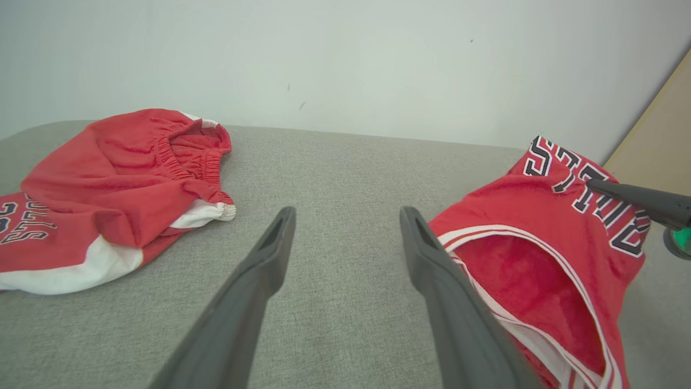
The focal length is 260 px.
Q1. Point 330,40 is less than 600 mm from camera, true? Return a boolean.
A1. true

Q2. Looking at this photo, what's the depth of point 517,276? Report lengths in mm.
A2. The estimated depth of point 517,276 from the camera is 231 mm.

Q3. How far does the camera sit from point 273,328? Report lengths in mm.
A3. The z-distance from the camera to point 273,328 is 181 mm.

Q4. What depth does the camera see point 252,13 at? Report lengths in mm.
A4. Point 252,13 has a depth from the camera of 432 mm.

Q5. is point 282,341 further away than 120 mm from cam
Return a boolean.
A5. true

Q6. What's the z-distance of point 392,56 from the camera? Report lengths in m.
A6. Measured from the camera, point 392,56 is 0.543 m away.

